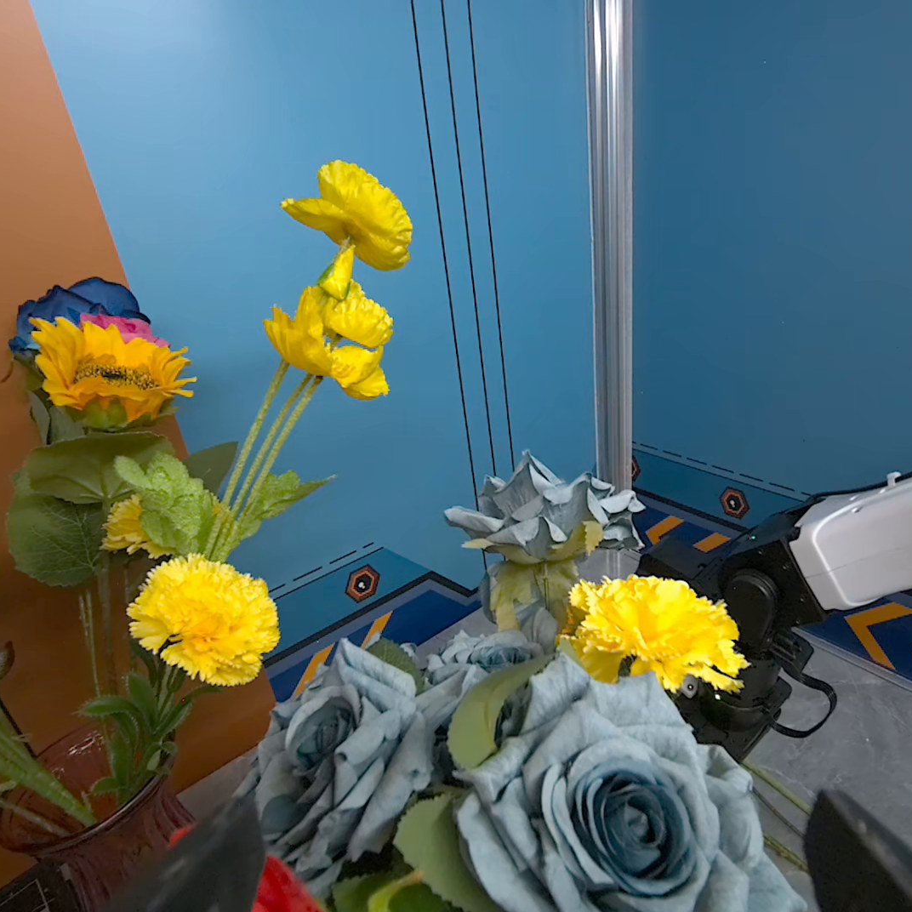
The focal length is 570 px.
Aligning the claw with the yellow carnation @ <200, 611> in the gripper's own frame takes 6.7 inches left and 3.5 inches down.
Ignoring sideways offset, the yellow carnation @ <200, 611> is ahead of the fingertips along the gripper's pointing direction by 6.7 inches.
